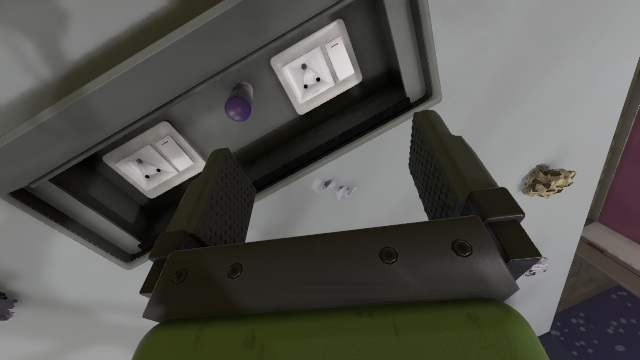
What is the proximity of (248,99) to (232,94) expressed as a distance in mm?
16

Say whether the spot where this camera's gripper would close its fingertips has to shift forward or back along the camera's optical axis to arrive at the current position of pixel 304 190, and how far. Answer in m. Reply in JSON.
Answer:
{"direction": "forward", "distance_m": 0.164}

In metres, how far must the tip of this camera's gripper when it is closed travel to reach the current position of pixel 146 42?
0.181

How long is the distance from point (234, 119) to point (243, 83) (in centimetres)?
8.4

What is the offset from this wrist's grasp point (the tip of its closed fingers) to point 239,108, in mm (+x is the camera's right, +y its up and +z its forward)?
(-80, 57, 96)

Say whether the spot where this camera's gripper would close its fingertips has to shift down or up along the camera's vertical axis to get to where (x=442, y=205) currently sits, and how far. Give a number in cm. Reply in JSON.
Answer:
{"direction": "down", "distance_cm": 2.2}

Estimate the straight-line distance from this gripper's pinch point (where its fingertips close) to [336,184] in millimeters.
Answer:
168

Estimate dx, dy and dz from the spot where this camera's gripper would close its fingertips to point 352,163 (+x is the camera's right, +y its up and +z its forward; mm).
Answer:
(39, 8, 159)

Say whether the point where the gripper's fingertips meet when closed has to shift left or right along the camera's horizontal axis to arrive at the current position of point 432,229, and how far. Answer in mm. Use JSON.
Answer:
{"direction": "right", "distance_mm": 29}

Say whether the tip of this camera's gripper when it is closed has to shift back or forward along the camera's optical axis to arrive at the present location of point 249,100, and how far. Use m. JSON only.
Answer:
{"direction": "forward", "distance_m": 0.109}

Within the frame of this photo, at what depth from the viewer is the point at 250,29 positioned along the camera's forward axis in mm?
139

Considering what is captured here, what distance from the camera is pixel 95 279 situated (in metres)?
0.295

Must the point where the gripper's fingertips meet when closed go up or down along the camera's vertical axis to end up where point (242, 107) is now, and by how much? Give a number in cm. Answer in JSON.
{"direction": "up", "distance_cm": 5.8}

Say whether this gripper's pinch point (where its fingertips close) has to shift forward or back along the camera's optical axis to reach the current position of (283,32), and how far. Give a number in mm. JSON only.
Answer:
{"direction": "forward", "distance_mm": 67}

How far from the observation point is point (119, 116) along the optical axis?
0.545ft

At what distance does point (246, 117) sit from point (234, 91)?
0.120 feet

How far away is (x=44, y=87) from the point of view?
18.8cm

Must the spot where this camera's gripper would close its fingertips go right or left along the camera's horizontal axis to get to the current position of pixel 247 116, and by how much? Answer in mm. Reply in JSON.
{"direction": "left", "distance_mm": 74}

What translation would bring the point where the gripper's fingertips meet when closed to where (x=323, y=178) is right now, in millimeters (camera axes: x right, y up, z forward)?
(3, -11, 161)

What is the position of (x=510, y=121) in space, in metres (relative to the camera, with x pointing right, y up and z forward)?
(0.254, 0.078, 0.310)
